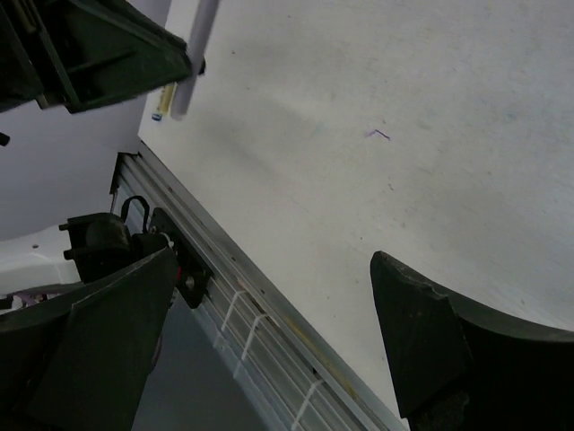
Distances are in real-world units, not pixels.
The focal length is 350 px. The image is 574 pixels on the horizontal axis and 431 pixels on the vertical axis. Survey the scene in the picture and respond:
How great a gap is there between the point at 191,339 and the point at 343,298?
0.291 meters

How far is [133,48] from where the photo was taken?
8.43 inches

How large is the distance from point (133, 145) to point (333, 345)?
0.628 m

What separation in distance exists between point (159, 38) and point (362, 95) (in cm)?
17.7

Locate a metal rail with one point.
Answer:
[259, 305]

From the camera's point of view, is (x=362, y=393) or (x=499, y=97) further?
(x=362, y=393)

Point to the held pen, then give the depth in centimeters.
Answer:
(194,48), 21.0 centimeters

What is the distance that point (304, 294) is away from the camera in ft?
1.167

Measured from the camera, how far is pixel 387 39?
0.983 feet

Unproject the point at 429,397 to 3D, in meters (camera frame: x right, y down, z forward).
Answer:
(0.037, 0.046, 0.090)

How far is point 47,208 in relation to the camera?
27.78 inches

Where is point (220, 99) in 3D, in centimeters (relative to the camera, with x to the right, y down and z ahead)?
(-9.3, -16.8, 48.5)

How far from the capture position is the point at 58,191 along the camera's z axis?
0.703 meters

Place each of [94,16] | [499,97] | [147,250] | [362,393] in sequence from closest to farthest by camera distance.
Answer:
[94,16], [499,97], [362,393], [147,250]

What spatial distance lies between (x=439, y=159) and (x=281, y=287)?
0.676ft

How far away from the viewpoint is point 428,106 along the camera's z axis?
0.890 ft

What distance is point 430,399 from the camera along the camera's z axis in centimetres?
8.9

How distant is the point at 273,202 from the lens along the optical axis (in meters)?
0.397

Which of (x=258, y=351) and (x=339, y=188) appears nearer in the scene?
(x=339, y=188)
